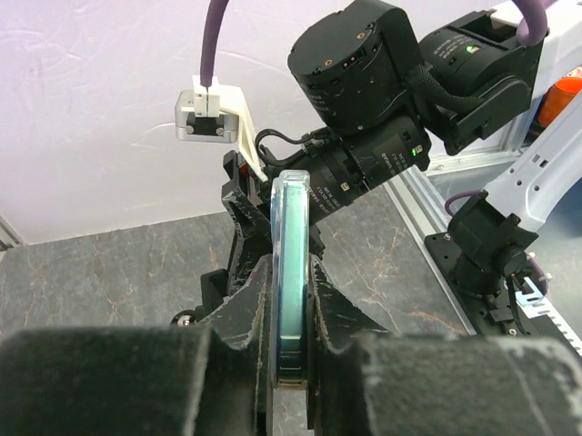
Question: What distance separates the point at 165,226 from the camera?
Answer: 65.1 cm.

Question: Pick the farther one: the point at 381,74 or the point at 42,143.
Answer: The point at 42,143.

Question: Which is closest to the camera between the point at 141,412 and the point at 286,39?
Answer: The point at 141,412.

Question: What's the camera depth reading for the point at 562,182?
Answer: 36.8 cm.

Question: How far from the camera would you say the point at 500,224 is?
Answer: 40.0 cm.

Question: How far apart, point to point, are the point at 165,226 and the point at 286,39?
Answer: 38.1 cm.

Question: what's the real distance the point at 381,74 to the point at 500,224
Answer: 28.0 cm.

